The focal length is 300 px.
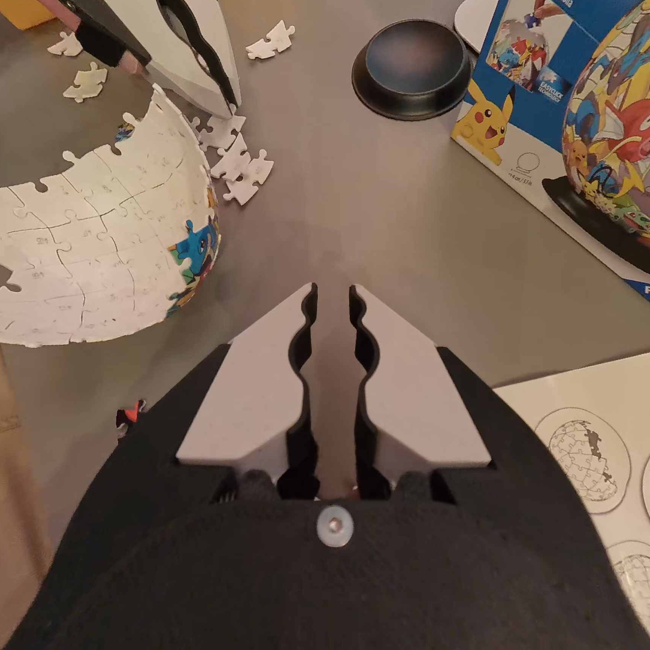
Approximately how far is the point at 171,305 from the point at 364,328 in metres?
0.104

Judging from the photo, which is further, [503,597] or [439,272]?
[439,272]

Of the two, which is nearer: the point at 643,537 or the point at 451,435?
the point at 451,435

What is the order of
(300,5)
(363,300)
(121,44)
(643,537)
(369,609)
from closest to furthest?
(369,609) < (363,300) < (643,537) < (121,44) < (300,5)

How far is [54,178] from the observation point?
7.28 inches

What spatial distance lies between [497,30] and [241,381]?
203 millimetres

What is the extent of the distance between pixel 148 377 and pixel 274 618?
18.7cm

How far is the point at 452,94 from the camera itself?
0.213 meters

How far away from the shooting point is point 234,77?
0.214m

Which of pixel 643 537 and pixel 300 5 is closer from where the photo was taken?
pixel 643 537

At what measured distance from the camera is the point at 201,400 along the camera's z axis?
7.8cm

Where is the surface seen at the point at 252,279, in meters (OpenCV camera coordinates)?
(-0.048, -0.032, 0.205)

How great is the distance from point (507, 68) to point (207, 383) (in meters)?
0.207

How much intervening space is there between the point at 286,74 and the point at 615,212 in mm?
249

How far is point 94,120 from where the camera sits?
0.249 m

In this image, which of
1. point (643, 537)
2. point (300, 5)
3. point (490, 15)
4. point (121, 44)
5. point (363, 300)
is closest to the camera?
point (363, 300)

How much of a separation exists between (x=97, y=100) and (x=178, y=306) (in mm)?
230

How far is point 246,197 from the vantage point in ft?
0.709

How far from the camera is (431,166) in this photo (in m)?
0.209

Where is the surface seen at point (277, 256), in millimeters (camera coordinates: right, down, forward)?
(-32, -47, 207)

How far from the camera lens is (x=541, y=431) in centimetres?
16.5

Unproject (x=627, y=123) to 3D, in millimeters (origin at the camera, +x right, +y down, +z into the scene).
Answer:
(133, -89, 128)

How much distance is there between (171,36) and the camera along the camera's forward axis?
18.2 cm
